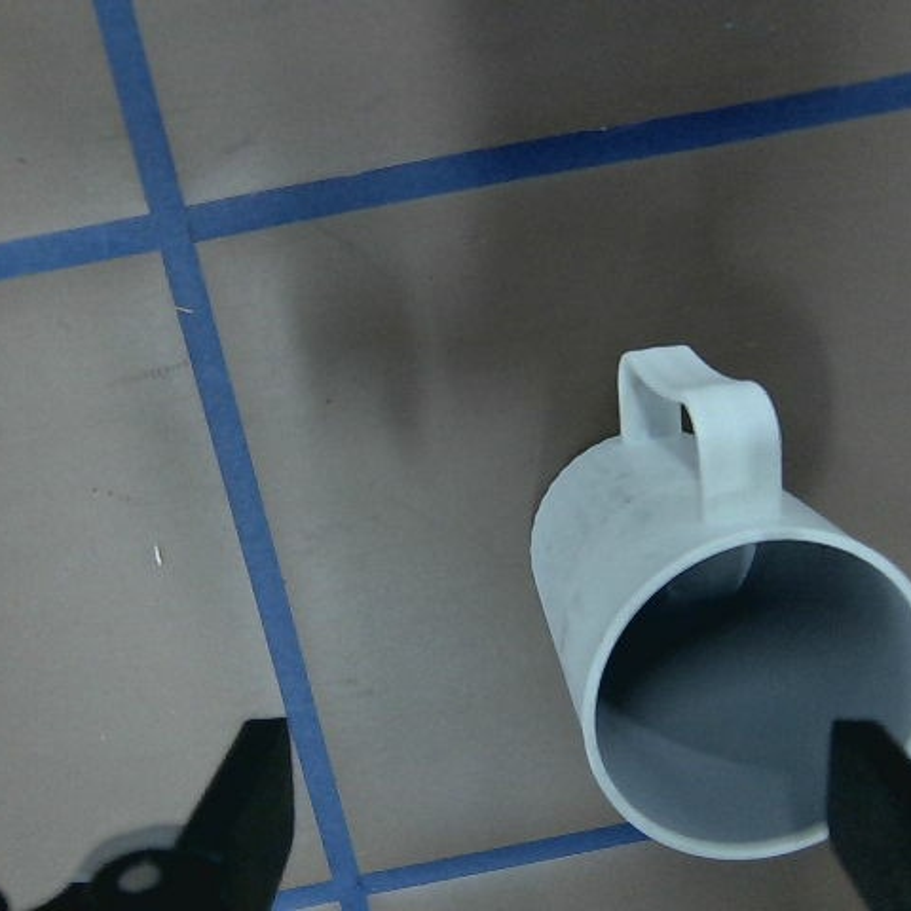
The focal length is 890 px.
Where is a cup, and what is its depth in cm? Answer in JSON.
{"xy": [722, 625], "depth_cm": 28.7}
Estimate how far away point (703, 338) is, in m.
0.27
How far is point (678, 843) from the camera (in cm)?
20.8
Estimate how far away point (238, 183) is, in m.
0.24
